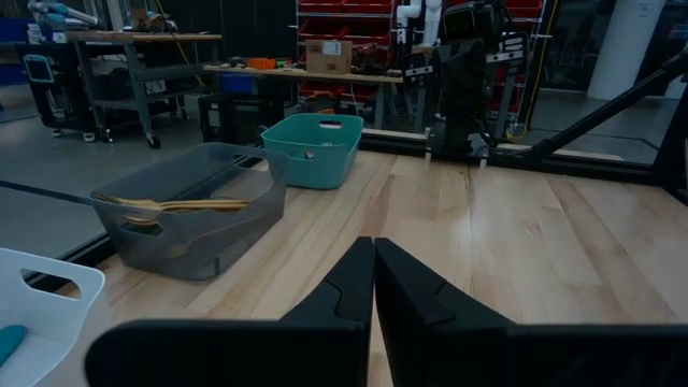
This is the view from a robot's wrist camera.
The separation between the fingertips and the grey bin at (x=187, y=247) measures 265 mm.
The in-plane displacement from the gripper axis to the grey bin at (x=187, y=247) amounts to 158 mm to the left and 99 mm down.
